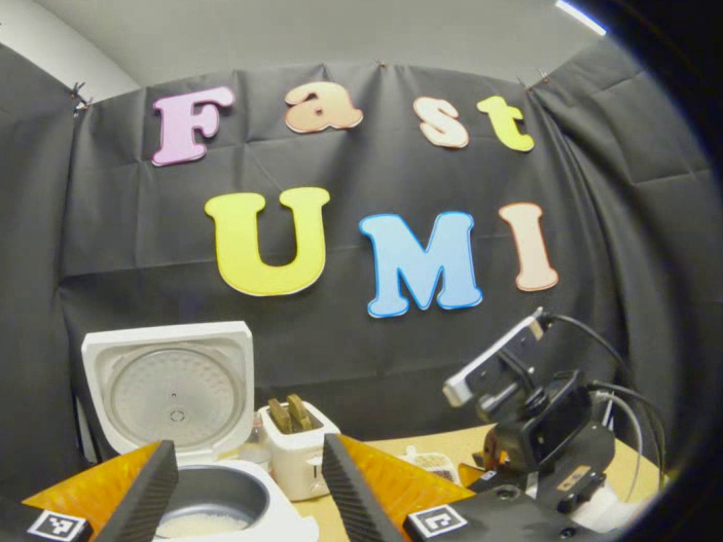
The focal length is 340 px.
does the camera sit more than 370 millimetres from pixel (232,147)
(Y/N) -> Y
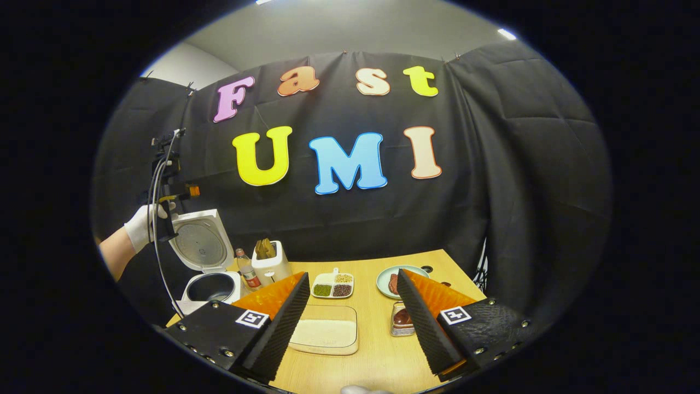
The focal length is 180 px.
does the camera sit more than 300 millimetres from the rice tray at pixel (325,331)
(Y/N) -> Y
